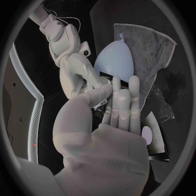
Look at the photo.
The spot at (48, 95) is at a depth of 106.6 cm.
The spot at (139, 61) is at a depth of 17.0 cm.
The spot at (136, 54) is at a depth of 16.7 cm.
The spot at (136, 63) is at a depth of 18.7 cm.
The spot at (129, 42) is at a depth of 17.5 cm.
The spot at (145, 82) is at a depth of 17.3 cm.
